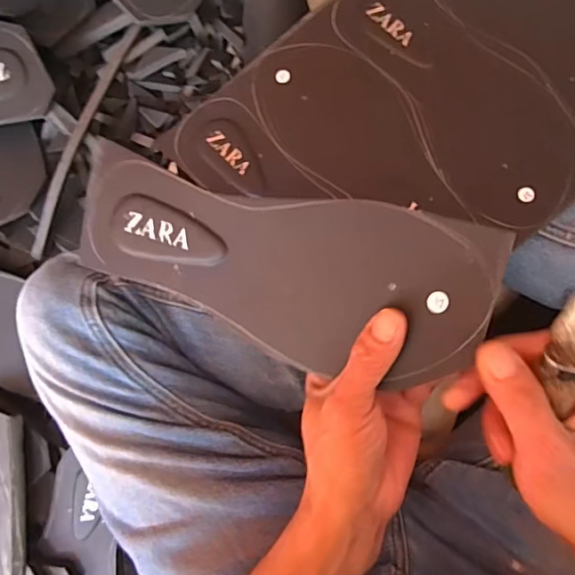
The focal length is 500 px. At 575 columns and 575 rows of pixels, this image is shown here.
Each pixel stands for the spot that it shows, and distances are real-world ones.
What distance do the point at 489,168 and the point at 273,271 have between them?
0.195m

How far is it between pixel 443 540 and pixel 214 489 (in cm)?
17.6

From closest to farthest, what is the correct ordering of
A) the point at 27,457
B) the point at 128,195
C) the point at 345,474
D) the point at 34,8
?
1. the point at 345,474
2. the point at 128,195
3. the point at 34,8
4. the point at 27,457

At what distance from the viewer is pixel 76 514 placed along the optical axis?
507 millimetres

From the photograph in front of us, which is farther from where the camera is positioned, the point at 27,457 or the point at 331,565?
the point at 27,457

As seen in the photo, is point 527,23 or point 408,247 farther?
point 527,23

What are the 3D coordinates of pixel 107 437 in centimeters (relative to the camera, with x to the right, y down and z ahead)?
(-13.4, 11.1, 37.9)

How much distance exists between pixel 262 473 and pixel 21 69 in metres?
0.390

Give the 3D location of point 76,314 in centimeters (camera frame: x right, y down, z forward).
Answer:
(-15.3, 2.0, 37.0)

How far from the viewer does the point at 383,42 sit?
0.397 metres

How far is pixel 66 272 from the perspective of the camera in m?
0.377

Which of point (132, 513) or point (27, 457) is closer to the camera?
point (132, 513)

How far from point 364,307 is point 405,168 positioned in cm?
16.2

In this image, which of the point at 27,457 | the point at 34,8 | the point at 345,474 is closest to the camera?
the point at 345,474

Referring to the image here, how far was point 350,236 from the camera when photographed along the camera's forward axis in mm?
273

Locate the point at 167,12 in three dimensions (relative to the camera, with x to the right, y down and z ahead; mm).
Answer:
(-104, -239, 429)

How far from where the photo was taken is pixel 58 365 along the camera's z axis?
0.376 meters

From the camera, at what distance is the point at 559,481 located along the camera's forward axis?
0.746 feet

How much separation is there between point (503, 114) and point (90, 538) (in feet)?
1.791

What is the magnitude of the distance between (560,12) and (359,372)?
32.8cm

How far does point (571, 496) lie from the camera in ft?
0.748

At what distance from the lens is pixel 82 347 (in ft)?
1.216

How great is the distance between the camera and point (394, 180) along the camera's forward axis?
0.387 m
